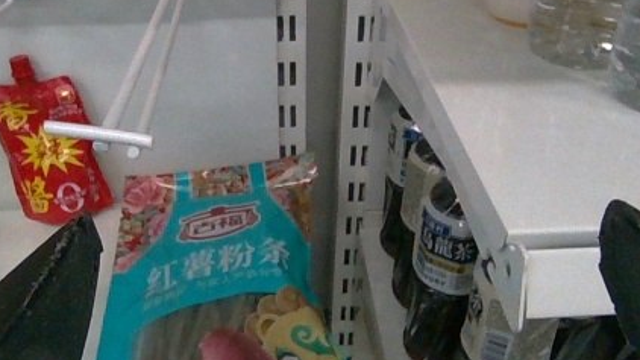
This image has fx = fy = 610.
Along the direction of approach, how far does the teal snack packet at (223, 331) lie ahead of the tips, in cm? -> The along-axis distance from the fingertips to the teal snack packet at (223, 331) works out to 22.1 cm.
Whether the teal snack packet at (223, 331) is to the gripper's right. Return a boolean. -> false
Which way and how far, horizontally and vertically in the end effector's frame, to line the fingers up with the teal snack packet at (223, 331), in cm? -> To line the gripper up with the teal snack packet at (223, 331) in its own frame, it should move 5.6 cm to the left and 29.3 cm down.
